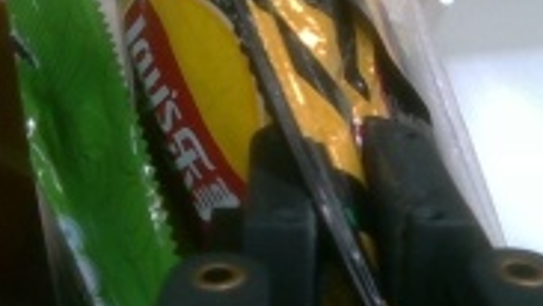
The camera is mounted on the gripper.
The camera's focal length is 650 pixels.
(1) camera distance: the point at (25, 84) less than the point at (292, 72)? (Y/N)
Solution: N
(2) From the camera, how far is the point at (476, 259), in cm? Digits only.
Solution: 7.3
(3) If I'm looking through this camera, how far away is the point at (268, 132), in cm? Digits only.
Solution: 9.5
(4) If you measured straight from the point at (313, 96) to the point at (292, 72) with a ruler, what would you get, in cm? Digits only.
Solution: 0.5
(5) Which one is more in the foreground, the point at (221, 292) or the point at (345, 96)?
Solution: point at (221, 292)
